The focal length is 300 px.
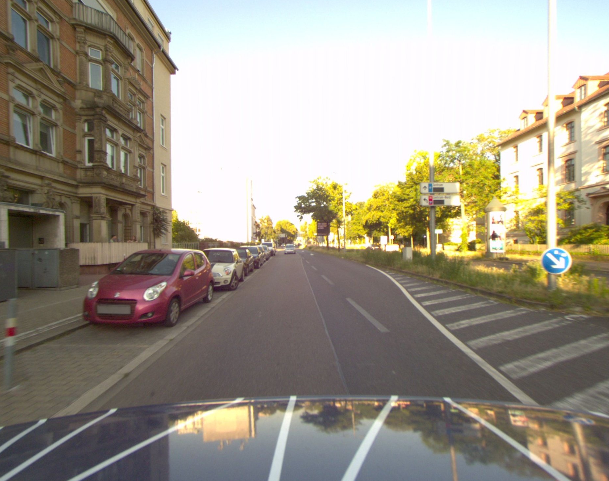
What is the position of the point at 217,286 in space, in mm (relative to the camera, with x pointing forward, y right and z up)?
(9595, -2845, -1504)

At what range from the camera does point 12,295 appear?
287 inches

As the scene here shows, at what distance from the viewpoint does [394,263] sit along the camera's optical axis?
626 inches

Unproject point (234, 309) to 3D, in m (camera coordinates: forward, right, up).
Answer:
(7.73, -1.85, -1.81)

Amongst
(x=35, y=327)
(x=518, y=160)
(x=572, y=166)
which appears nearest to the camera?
(x=35, y=327)

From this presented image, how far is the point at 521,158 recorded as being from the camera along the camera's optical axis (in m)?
35.9

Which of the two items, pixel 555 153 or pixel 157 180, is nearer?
pixel 157 180

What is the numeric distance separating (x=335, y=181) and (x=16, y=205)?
97.0 feet

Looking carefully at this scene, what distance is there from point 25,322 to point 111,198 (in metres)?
10.1

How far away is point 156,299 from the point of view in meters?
5.31

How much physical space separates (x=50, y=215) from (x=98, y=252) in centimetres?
230

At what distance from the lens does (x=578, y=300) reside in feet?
21.2

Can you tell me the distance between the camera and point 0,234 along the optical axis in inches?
378

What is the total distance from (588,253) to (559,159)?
13.4 meters

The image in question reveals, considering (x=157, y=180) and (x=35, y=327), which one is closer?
(x=35, y=327)

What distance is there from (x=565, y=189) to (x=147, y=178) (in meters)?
37.3

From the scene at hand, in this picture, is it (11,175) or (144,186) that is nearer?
(11,175)

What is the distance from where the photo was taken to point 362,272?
610 inches

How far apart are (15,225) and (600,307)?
18.0 meters

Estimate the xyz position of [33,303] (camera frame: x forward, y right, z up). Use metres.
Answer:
(7.58, -7.16, -1.67)

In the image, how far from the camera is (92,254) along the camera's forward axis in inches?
508

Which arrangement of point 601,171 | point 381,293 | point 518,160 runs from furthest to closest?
point 518,160
point 601,171
point 381,293

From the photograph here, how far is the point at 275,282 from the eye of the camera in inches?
506
